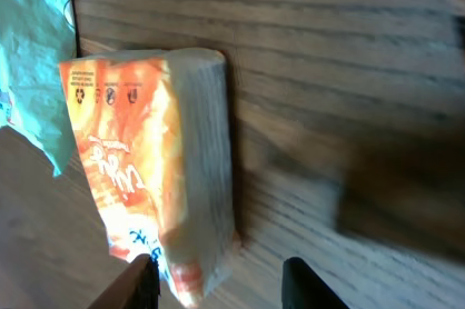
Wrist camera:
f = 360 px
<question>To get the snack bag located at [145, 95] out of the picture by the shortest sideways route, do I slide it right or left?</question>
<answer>left</answer>
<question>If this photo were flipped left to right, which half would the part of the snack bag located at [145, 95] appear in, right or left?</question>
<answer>right</answer>
